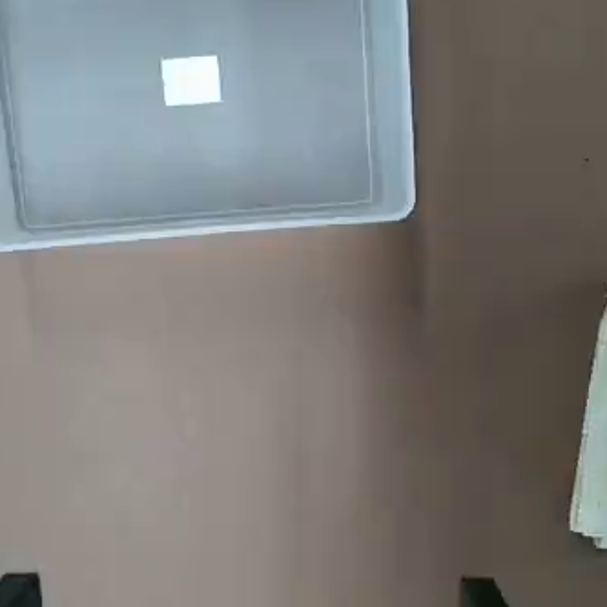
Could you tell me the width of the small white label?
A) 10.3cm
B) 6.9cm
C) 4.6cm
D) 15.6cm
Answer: C) 4.6cm
